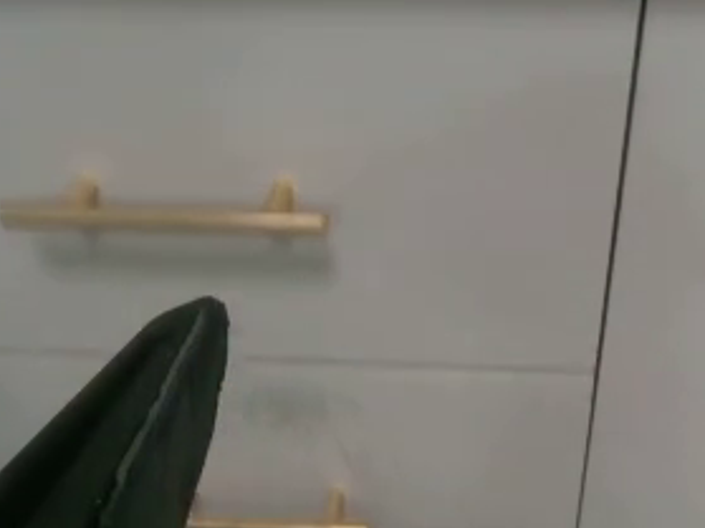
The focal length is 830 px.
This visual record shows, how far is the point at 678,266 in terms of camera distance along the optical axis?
1.246 feet

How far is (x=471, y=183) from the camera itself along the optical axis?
0.368 meters

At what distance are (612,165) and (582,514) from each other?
26.2cm

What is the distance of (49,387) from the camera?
49.6 centimetres

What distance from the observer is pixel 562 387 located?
1.442ft

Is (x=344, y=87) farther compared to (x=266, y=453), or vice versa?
(x=266, y=453)

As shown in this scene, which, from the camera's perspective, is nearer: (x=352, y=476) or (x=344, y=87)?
(x=344, y=87)

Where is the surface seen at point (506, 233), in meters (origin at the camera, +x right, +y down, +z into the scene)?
(0.073, -0.014, 0.382)

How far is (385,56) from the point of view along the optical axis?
0.335 meters

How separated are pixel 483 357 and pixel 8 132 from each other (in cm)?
24.5

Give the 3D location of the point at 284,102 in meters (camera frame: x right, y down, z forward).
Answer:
(-0.026, -0.066, 0.356)

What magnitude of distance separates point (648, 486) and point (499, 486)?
3.68 inches

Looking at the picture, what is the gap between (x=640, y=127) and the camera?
1.110 feet

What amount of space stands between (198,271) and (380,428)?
141mm

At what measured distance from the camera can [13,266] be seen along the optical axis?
0.438m

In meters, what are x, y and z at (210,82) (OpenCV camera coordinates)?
(-0.055, -0.073, 0.355)

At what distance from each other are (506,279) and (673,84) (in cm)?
12.3

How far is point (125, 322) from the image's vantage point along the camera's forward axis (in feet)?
1.488

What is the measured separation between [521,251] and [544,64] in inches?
3.73

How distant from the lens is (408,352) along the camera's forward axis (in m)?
0.439

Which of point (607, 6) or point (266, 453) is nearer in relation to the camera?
point (607, 6)
